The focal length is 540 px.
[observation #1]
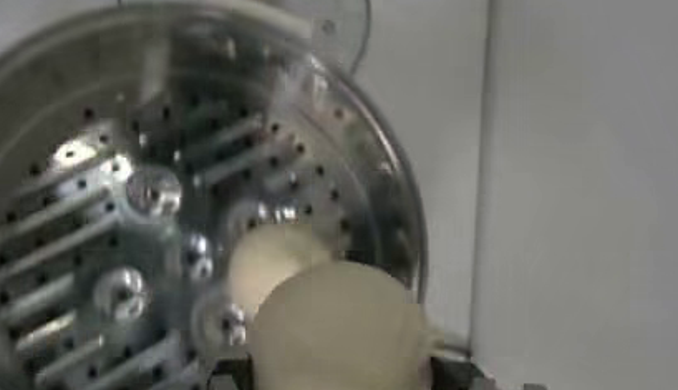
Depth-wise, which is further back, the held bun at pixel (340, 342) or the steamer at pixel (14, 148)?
the steamer
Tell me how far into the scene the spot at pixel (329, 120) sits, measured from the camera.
approximately 40.5 cm
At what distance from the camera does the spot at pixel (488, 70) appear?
approximately 69.7 cm
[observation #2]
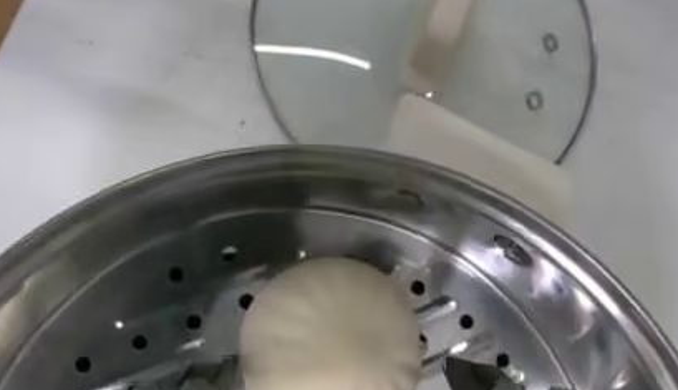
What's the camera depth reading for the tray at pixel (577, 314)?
approximately 23.2 cm
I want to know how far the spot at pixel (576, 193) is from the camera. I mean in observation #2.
approximately 44.7 cm
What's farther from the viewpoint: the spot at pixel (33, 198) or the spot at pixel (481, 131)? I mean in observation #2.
the spot at pixel (33, 198)
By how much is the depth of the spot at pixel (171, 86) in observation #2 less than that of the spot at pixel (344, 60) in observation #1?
22.3 cm
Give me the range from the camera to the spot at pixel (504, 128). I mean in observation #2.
approximately 44.8 cm
